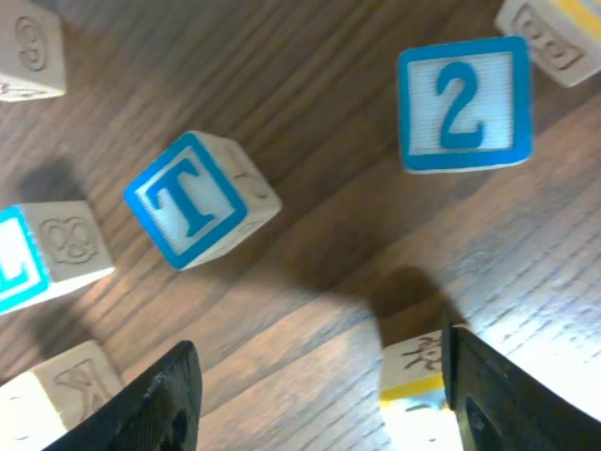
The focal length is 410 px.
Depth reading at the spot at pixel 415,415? Somewhere near 105 millimeters.
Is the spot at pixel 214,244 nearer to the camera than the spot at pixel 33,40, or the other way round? The nearer one is the spot at pixel 214,244.
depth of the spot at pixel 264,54 138 millimeters from the camera.
